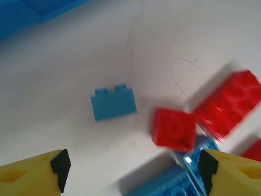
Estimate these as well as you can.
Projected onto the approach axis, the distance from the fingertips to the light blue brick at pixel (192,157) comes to 3 centimetres.
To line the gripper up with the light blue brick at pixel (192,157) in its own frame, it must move 3 centimetres down.
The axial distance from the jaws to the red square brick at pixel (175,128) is 4 centimetres.
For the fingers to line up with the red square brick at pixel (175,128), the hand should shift 4 centimetres to the right.
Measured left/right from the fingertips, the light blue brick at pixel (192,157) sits 5 centimetres to the right.
